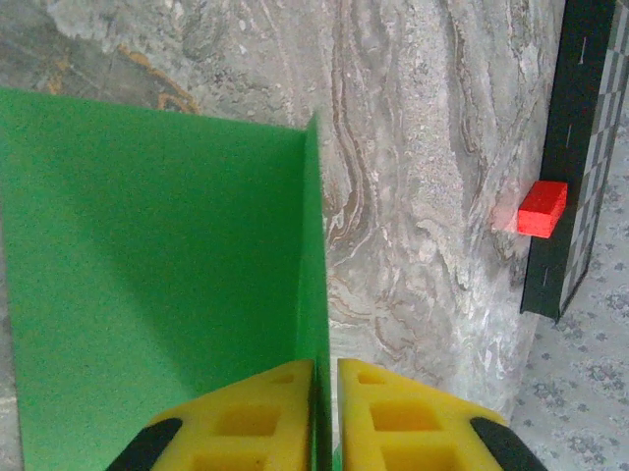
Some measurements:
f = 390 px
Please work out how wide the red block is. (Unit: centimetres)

around 3.8 cm

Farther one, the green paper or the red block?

the red block

